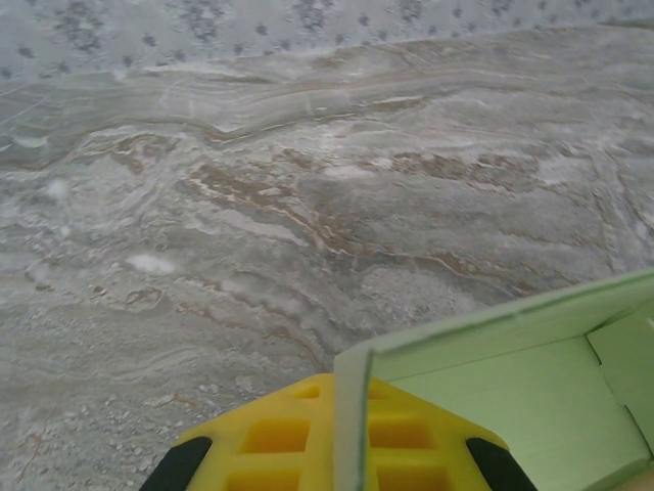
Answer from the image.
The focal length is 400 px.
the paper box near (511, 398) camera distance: 197 mm.
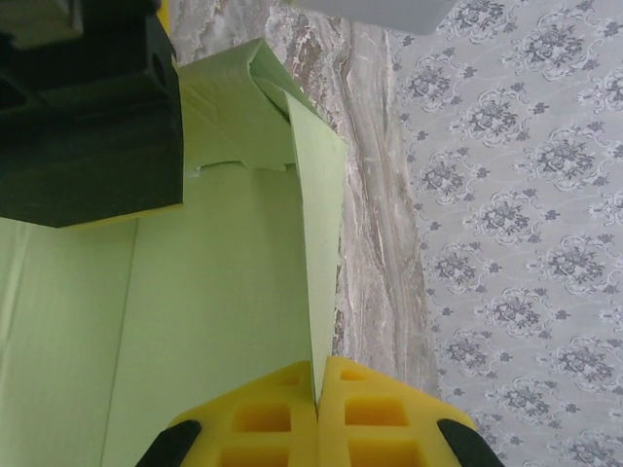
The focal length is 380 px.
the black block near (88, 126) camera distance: 74 mm.
